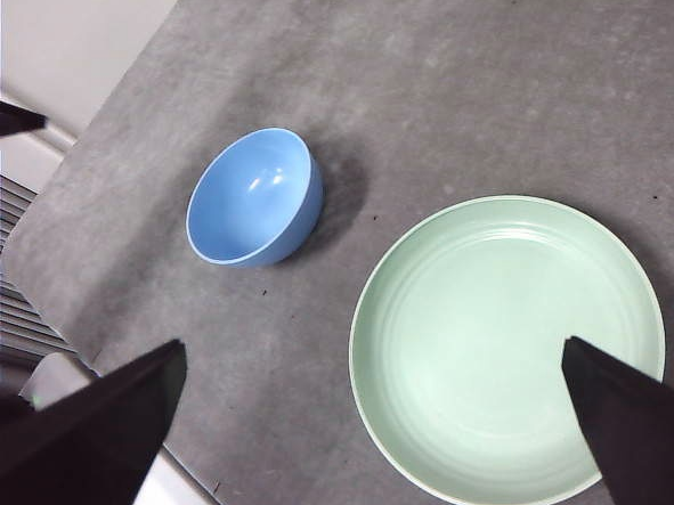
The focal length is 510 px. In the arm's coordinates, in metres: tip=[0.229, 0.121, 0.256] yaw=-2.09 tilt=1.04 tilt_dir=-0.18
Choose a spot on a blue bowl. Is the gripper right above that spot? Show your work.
Blue bowl: at (254, 206)
Spot straight below the gripper: (564, 476)
Gap right in the picture ≈ -0.246 m
Gap up in the picture ≈ 0.253 m
Picture right, in the arm's axes = (cos(yaw), sin(yaw)) = (cos(-2.09), sin(-2.09)) = (-0.496, -0.868)
Picture up, in the arm's axes = (-sin(yaw), cos(yaw)) = (0.868, -0.496)
Move = gap right × picture right + gap up × picture up = -0.246 × (-0.496, -0.868) + 0.253 × (0.868, -0.496) = (0.342, 0.088) m
New position = tip + move = (0.229, 0.121) + (0.342, 0.088) = (0.571, 0.209) m
Length of the move = √(0.342² + 0.088²) = 0.353 m
Lined up (within 0.02 m)? 0.353 ≥ 0.02, so no
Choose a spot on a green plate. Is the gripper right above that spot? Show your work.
Green plate: at (470, 307)
Spot straight below the gripper: (564, 476)
Gap right in the picture ≈ -0.044 m
Gap up in the picture ≈ 0.112 m
Picture right, in the arm's axes = (cos(yaw), sin(yaw)) = (cos(-2.09), sin(-2.09)) = (-0.496, -0.868)
Picture up, in the arm's axes = (-sin(yaw), cos(yaw)) = (0.868, -0.496)
Move = gap right × picture right + gap up × picture up = -0.044 × (-0.496, -0.868) + 0.112 × (0.868, -0.496) = (0.119, -0.017) m
New position = tip + move = (0.229, 0.121) + (0.119, -0.017) = (0.348, 0.104) m
Length of the move = √(0.119² + (-0.017)²) = 0.120 m
Lined up (within 0.02 m)? 0.120 ≥ 0.02, so no
